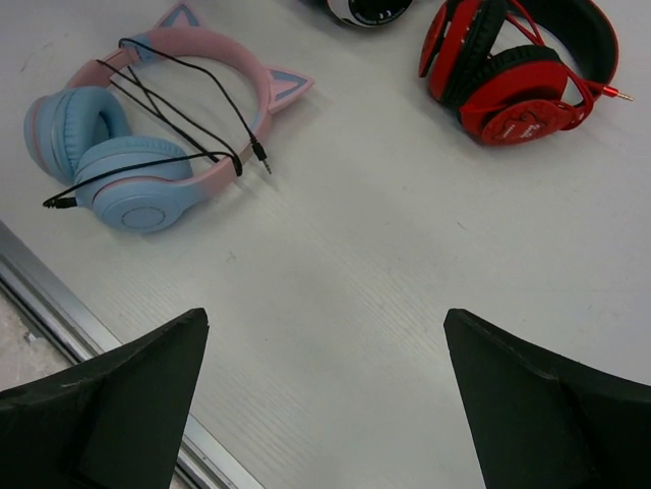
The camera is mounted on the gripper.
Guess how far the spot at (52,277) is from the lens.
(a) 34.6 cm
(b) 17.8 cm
a
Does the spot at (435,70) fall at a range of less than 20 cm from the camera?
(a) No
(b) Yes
a
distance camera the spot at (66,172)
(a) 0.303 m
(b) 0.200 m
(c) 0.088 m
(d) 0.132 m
a
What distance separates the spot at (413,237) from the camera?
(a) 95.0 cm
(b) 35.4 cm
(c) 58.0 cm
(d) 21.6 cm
b
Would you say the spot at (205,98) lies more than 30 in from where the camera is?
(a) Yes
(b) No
b
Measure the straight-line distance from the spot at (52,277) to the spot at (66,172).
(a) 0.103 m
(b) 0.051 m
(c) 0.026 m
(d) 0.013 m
a
